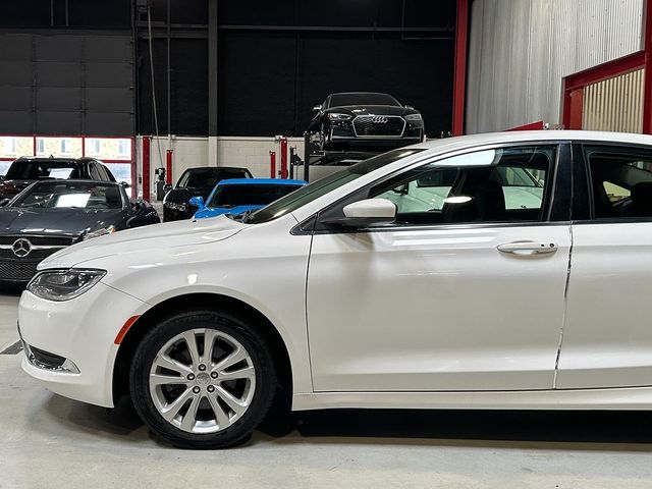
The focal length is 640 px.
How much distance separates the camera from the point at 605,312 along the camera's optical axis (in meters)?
3.05

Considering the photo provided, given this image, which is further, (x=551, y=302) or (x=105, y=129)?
(x=105, y=129)

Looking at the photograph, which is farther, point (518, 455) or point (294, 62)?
point (294, 62)

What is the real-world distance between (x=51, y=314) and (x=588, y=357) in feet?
8.65

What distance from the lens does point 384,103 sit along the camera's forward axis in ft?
36.0

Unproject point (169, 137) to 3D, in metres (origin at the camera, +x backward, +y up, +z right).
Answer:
(-21.98, 3.71, -5.39)

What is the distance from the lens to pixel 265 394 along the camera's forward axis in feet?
10.4

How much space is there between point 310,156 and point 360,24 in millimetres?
10542

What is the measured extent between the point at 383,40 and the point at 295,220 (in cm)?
2019

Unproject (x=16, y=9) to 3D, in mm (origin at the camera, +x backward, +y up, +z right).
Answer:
(-21922, 8078, -10637)

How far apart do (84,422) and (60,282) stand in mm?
873

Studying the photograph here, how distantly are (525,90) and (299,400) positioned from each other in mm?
13262

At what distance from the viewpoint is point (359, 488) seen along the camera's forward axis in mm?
2855

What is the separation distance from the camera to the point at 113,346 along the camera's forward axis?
3.09m

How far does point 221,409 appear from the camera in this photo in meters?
3.17

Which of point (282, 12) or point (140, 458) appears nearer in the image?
point (140, 458)

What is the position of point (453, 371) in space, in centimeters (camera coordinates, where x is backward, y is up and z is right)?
(-308, -61, 62)

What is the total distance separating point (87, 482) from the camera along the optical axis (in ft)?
9.48

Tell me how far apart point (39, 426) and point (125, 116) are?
795 inches

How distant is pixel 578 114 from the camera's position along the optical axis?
12.1m

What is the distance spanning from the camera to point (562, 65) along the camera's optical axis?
489 inches
